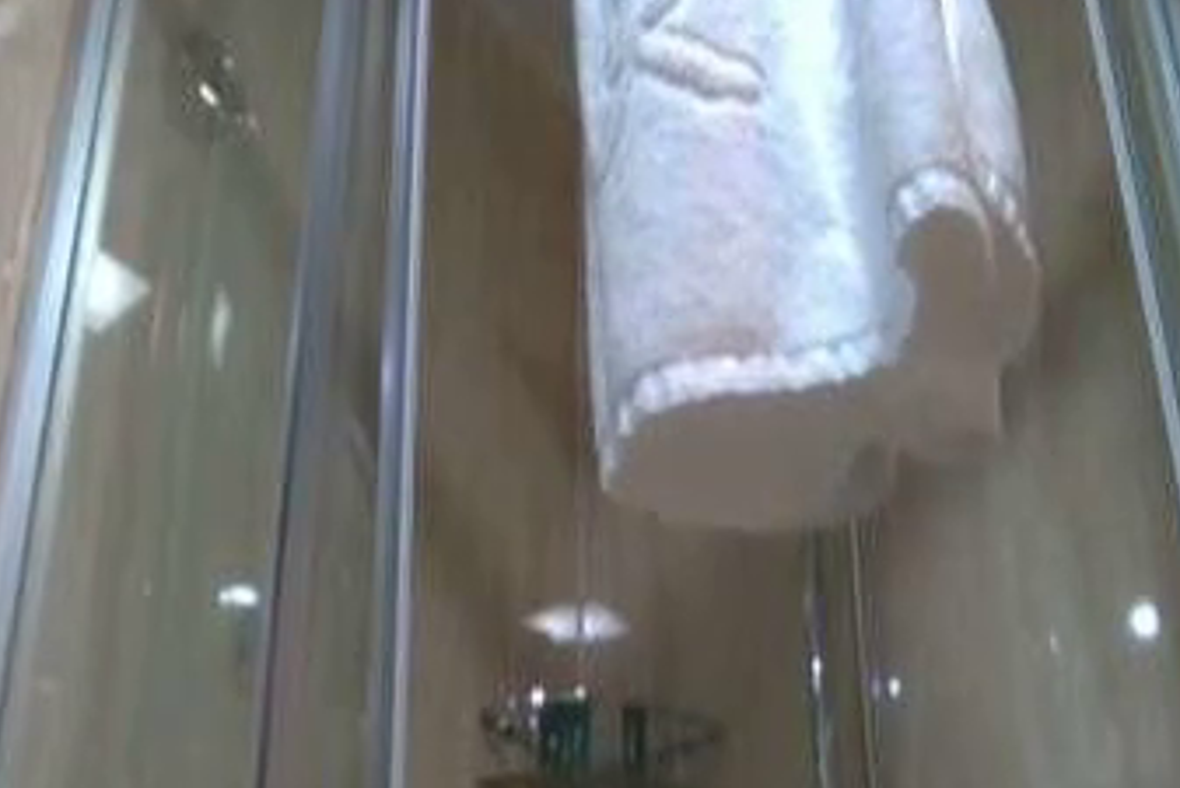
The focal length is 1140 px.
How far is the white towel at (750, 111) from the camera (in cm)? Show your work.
True size ≈ 20.4 cm
Opposite edges: (587, 118), (1014, 100)
Apparent size = √((1014 - 587)² + (118 - 100)²) = 427 px
Distance = focal length · true size / apparent size = 1140 · 20.4 / 427 = 54.5 cm
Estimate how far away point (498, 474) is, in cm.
153.0
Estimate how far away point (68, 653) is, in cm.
90.6
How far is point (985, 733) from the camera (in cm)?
117.8
